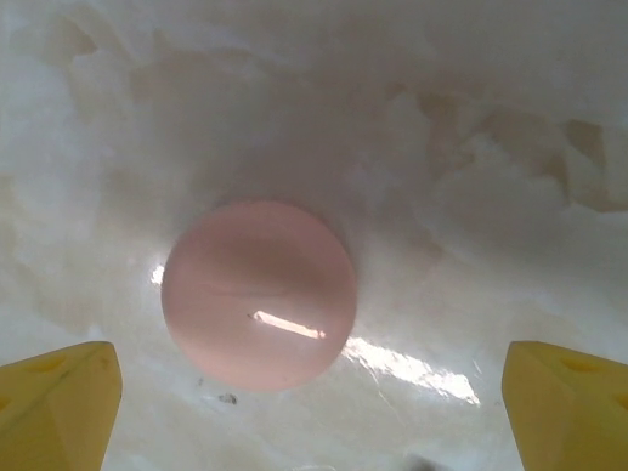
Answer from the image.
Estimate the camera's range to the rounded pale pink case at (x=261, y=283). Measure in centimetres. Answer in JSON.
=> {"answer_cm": 11.4}
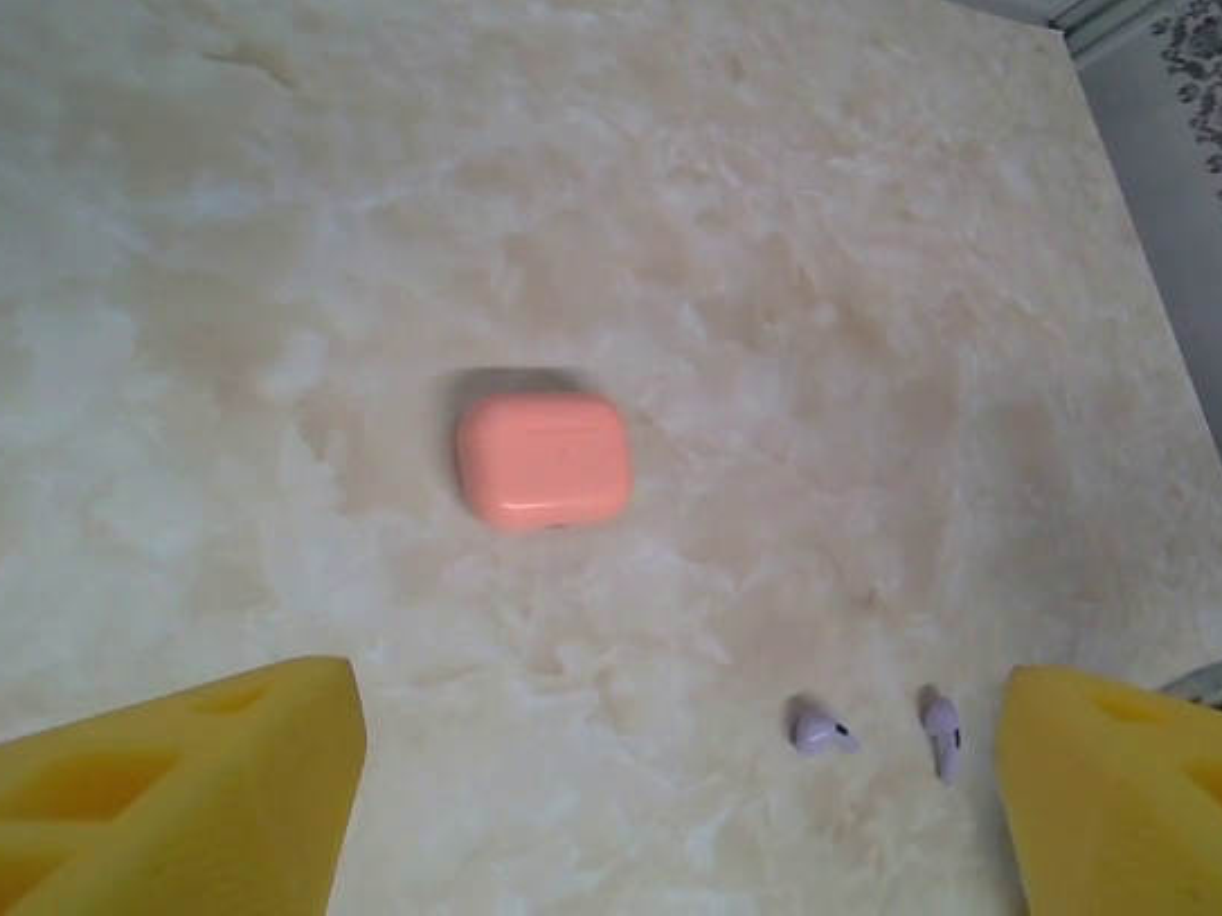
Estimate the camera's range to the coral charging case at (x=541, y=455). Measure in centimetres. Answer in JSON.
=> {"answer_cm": 28.7}
